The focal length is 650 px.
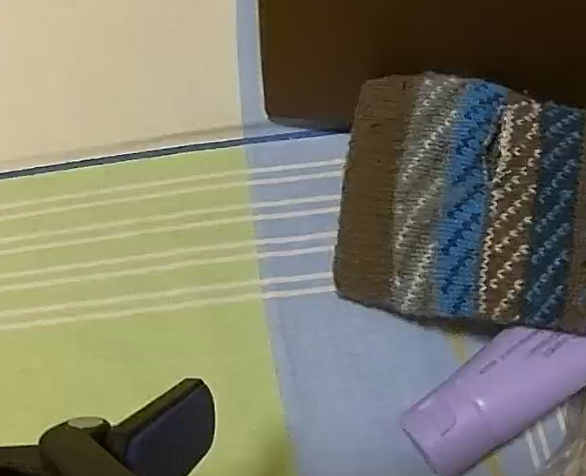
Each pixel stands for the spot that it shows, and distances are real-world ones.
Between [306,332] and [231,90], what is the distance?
123 millimetres

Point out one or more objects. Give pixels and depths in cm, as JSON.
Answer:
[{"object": "purple tube", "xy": [501, 400], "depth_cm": 20.1}]

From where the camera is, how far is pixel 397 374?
0.776 feet

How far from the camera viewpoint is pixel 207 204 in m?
0.274

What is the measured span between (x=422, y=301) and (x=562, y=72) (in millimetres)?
108

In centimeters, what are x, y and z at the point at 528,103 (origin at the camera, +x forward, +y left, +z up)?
(22.8, -8.7, 5.1)

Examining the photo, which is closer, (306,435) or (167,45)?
(306,435)

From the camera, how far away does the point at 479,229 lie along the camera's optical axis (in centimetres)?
21.5

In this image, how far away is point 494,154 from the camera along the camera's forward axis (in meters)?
0.220

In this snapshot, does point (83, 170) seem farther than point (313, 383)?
Yes

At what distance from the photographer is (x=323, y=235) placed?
0.871ft

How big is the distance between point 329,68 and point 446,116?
0.053 metres

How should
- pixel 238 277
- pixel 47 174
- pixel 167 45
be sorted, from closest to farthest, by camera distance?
pixel 238 277, pixel 47 174, pixel 167 45

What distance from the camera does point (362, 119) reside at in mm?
243

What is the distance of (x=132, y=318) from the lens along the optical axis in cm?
25.0

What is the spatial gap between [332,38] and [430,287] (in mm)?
99

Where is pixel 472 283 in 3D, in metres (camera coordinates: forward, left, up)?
(0.212, -0.060, -0.015)

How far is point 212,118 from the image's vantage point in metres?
0.293
